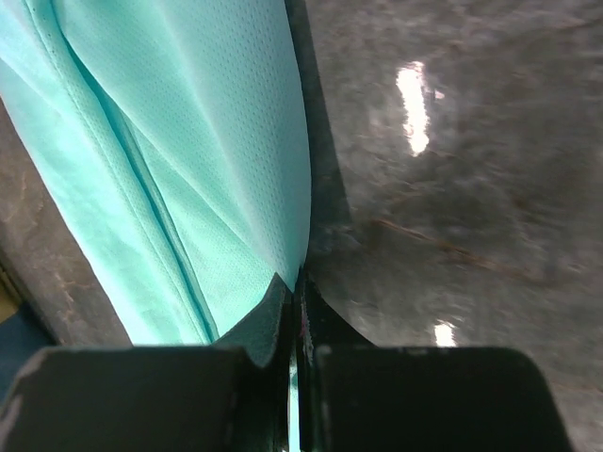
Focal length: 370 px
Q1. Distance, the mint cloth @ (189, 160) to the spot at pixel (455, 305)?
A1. That's roughly 11.2 cm.

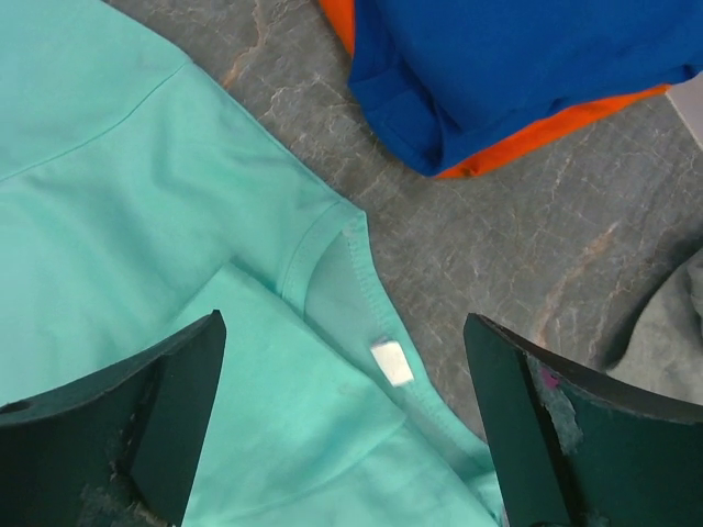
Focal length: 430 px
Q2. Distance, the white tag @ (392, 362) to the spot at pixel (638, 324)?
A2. That's roughly 16.4 cm.

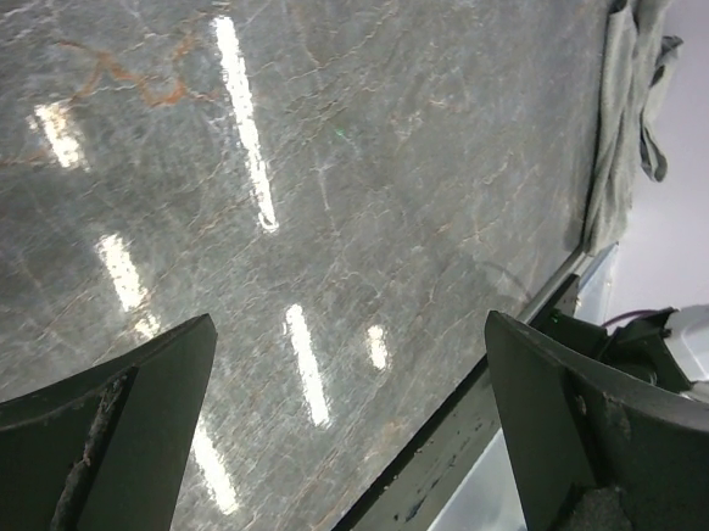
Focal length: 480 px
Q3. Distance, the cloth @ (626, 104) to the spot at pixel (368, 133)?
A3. That's roughly 42.4 cm.

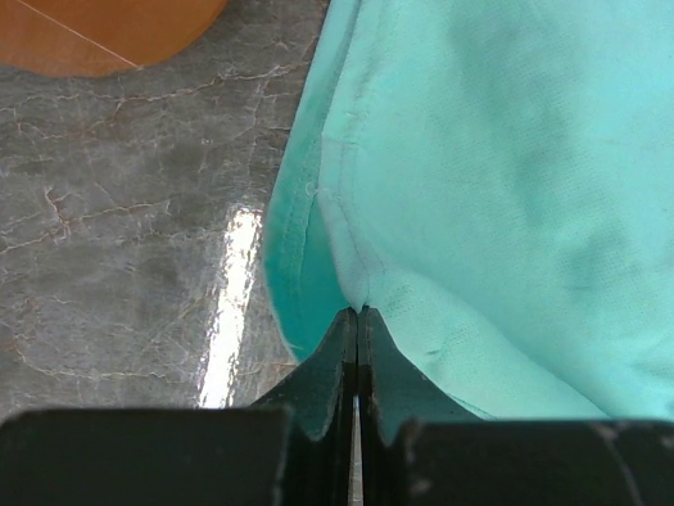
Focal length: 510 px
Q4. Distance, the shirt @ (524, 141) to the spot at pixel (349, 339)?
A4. That's roughly 13.3 cm.

